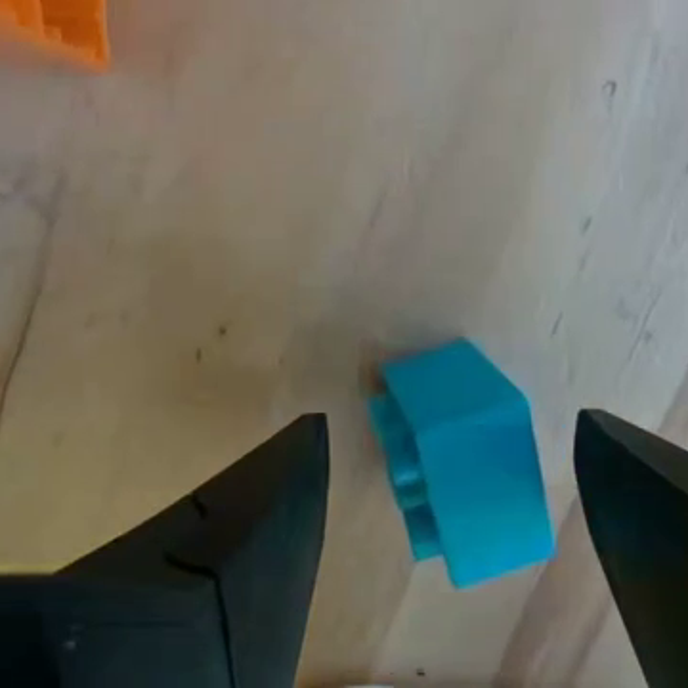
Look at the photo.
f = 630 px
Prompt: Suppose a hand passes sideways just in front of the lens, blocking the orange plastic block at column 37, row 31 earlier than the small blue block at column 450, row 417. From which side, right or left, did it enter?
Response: left

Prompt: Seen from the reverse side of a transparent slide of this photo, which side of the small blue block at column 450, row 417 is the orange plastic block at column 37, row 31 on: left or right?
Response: right

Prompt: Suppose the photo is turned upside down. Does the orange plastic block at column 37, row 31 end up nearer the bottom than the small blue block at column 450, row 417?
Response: yes

